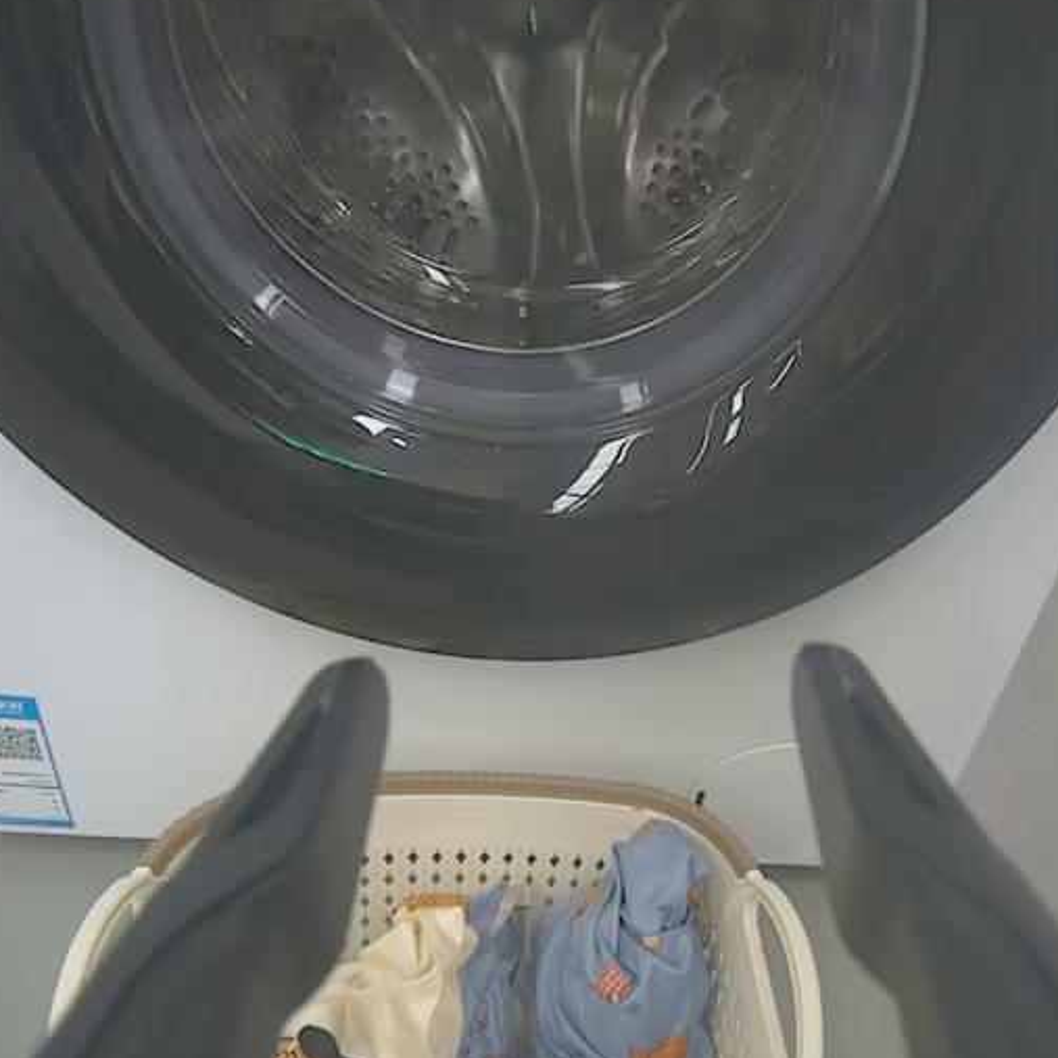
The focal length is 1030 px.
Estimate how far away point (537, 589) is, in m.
0.45
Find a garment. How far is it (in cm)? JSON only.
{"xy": [614, 981], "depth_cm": 44.6}
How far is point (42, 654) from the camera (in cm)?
49.8
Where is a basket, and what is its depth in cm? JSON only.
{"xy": [466, 829], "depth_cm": 51.9}
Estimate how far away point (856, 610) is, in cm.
51.2
